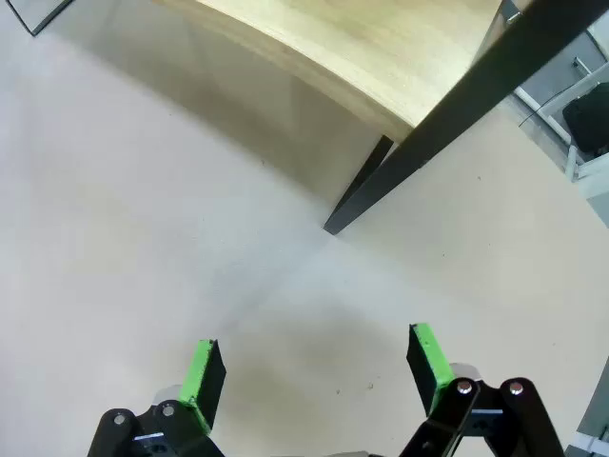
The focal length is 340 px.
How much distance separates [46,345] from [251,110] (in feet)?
0.866

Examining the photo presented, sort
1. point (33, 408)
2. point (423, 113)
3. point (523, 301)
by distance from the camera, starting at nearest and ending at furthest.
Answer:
point (423, 113) < point (33, 408) < point (523, 301)

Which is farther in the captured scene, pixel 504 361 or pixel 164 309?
pixel 504 361

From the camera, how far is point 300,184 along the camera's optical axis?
264mm

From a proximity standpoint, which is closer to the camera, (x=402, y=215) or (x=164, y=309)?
(x=164, y=309)

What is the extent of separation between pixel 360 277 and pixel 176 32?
0.280 meters

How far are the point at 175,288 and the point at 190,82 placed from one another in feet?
0.569

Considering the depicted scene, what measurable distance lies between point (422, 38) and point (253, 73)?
0.198 meters

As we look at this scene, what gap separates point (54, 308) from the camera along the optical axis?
0.223 metres

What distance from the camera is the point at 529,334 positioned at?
0.272 metres

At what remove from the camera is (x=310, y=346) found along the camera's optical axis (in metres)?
0.247

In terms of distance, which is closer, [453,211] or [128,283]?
[128,283]

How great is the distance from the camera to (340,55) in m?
0.105

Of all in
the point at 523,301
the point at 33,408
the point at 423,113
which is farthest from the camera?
the point at 523,301

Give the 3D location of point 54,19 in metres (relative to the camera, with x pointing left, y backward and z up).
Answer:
(0.288, -0.258, 0.248)

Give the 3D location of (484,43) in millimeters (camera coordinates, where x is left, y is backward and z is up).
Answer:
(-77, -116, 82)

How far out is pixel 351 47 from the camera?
0.106m

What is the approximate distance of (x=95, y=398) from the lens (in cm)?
21.7

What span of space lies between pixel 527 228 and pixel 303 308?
23.1 centimetres

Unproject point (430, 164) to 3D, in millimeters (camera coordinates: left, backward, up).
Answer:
(-110, -282, 62)

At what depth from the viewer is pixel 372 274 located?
0.855 ft

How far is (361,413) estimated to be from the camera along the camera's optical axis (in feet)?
0.797

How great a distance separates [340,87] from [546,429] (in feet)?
0.425
